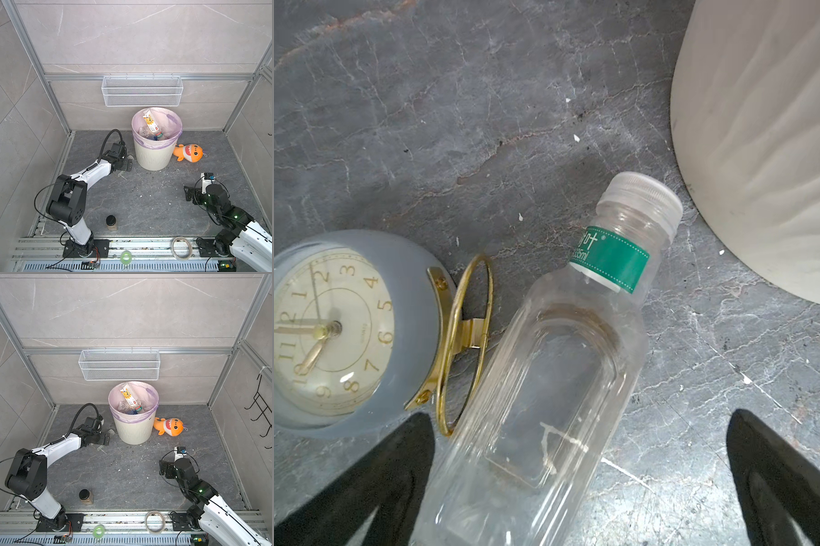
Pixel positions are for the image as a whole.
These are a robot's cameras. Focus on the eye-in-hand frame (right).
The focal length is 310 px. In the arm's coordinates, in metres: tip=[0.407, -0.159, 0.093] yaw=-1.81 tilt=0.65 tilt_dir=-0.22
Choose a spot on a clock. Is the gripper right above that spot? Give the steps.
Clock: at (334, 331)
Going straight down, the gripper lands at: (579, 412)
Gap right in the image ≈ -0.106 m
Gap up in the image ≈ 0.029 m
Image right, in the arm's axes = (cos(yaw), sin(yaw)) = (cos(-1.81), sin(-1.81)) = (-0.237, -0.972)
Image up, in the arm's axes = (-sin(yaw), cos(yaw)) = (0.972, -0.237)
Move = gap right × image right + gap up × image up = -0.106 × (-0.237, -0.972) + 0.029 × (0.972, -0.237) = (0.053, 0.096) m
New position = tip + move = (0.407, -0.159) + (0.053, 0.096) = (0.460, -0.063) m
Length of the move = √(0.053² + 0.096²) = 0.110 m
Lined up (within 0.02 m)? 0.110 ≥ 0.02, so no
